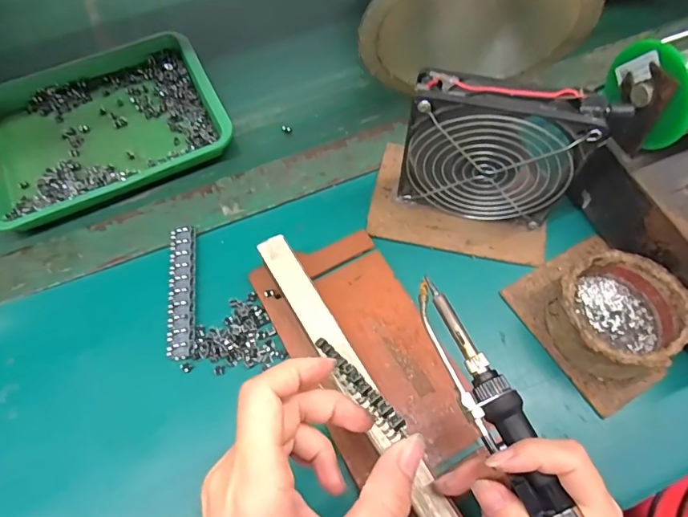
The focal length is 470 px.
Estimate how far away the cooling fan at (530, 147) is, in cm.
34.1
